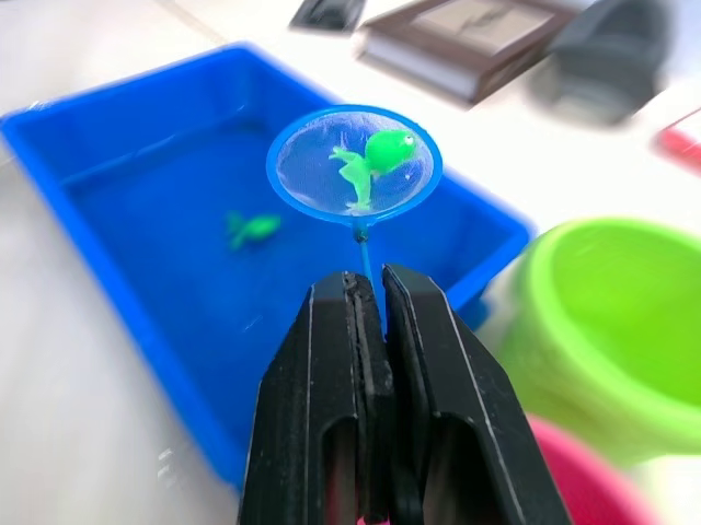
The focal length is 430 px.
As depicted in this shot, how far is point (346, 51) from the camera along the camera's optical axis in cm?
52.6

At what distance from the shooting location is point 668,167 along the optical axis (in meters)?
0.40

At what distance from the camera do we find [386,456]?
62 millimetres

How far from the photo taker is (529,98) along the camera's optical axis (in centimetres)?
46.2

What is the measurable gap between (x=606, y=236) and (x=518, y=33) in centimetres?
37.8

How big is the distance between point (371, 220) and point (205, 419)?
9.9 centimetres

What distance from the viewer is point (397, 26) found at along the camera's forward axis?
49.6 centimetres

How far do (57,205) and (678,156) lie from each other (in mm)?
509

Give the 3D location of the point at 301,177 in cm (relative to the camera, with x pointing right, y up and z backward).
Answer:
(-2.0, 3.4, -17.9)

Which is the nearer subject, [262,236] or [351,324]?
[351,324]

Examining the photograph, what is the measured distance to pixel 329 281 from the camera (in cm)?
8.2

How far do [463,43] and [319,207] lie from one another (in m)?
0.39

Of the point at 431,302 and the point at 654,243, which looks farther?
the point at 654,243

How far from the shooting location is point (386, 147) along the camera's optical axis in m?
0.18

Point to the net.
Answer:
(353, 164)

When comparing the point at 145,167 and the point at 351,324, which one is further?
the point at 145,167

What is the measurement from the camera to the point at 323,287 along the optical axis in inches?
3.14

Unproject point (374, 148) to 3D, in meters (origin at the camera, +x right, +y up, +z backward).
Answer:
(0.010, 0.047, -0.184)
